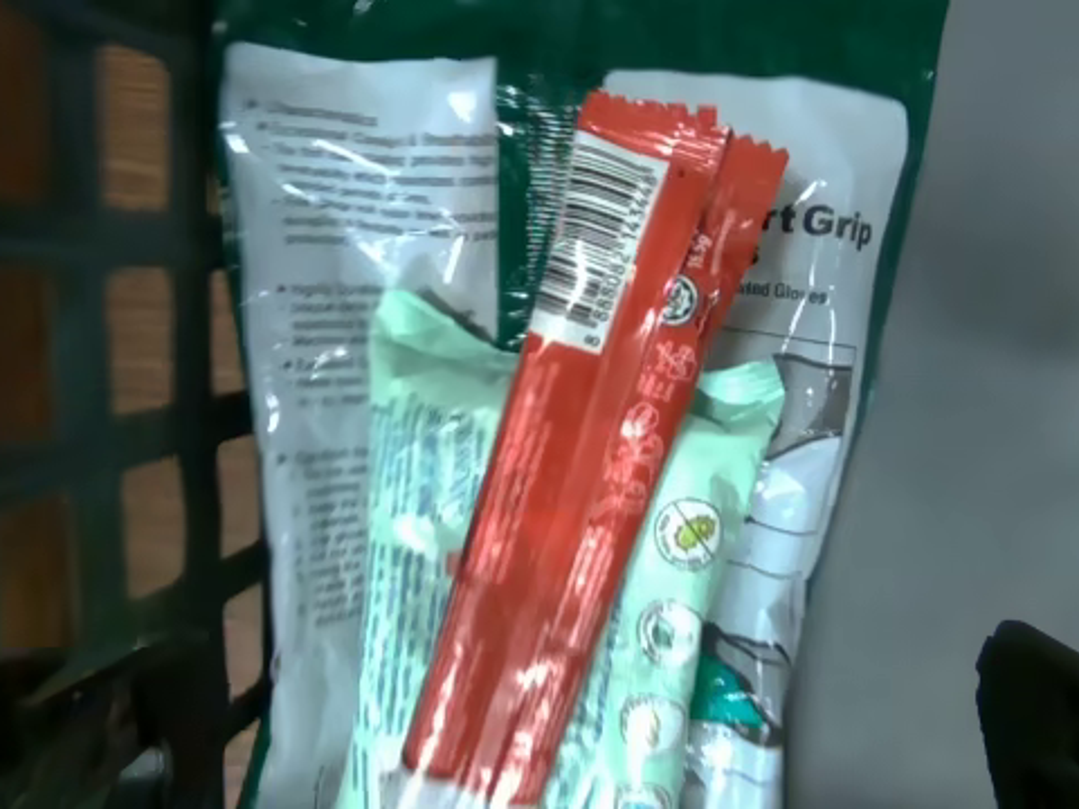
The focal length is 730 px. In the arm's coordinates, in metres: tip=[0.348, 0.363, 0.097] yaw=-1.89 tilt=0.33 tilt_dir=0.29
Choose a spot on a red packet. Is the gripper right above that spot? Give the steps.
Red packet: pixel (585, 428)
Spot straight below the gripper: (638, 567)
Error right in the image ≈ -0.009 m
Error up in the image ≈ 0.025 m
Image right, in the arm's axes = (cos(yaw), sin(yaw)) = (cos(-1.89), sin(-1.89)) = (-0.314, -0.949)
Image up, in the arm's axes = (-sin(yaw), cos(yaw)) = (0.949, -0.314)
Move = error right × image right + error up × image up = -0.009 × (-0.314, -0.949) + 0.025 × (0.949, -0.314) = (0.027, 0.001) m
New position = tip + move = (0.348, 0.363) + (0.027, 0.001) = (0.375, 0.364) m
Length of the move = √(0.027² + 0.001²) = 0.027 m
Lined up (within 0.02 m)? 0.027 ≥ 0.02, so no
